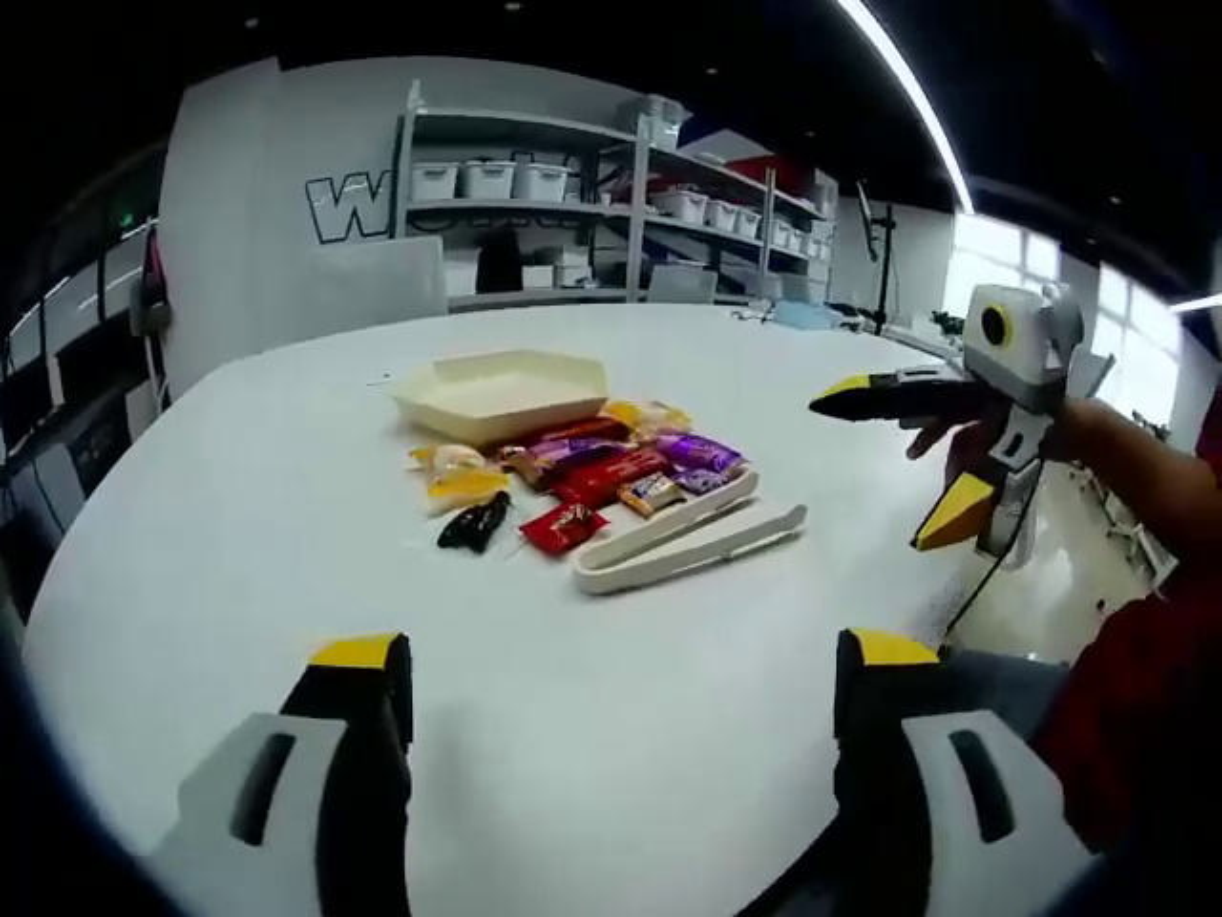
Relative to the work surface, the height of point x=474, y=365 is twenty-five millimetres.
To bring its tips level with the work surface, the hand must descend thirty-nine millimetres.
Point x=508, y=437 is fifteen millimetres above the work surface.
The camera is one hundred forty-three millimetres above the work surface.
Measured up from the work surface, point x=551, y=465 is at seventeen millimetres.
